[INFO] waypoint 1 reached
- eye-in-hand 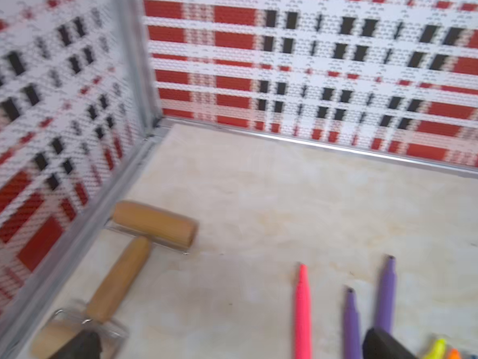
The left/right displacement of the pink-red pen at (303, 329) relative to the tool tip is 7.3 centimetres to the right.
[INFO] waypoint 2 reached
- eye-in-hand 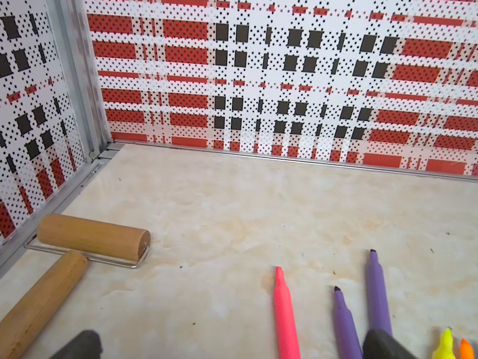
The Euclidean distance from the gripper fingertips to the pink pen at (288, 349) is 13.4 centimetres.
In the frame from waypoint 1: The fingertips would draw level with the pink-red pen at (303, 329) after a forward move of 12.1 centimetres.
